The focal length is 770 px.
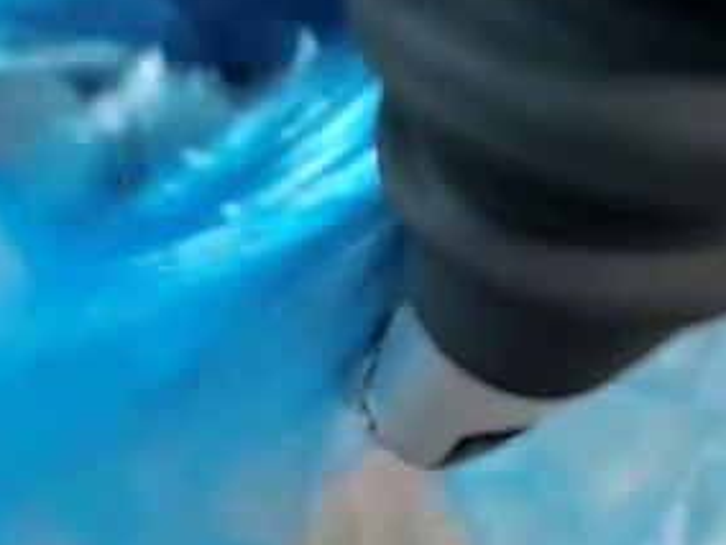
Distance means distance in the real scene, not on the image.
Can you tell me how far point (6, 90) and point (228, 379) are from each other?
61 mm

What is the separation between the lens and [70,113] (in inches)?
5.06

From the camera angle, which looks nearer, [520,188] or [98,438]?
[520,188]

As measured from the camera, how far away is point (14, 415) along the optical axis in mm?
128

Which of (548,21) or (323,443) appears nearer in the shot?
(548,21)

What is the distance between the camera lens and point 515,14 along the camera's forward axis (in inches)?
2.58

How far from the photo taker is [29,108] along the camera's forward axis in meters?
0.129

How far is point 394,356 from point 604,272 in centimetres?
4.1

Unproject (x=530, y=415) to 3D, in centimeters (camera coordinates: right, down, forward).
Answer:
(2.3, 2.0, 10.9)

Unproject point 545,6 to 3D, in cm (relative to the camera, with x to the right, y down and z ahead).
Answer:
(1.4, -2.0, 6.4)

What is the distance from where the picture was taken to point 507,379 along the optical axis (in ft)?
0.331

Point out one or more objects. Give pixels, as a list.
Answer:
- bag [29,323]

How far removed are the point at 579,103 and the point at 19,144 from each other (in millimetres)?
97

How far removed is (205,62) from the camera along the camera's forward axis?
124mm

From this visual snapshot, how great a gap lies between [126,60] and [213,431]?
6.2 centimetres

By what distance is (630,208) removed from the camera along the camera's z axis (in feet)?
0.236

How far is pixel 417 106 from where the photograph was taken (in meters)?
0.078

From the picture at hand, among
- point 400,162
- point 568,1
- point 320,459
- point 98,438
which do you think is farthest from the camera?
point 320,459
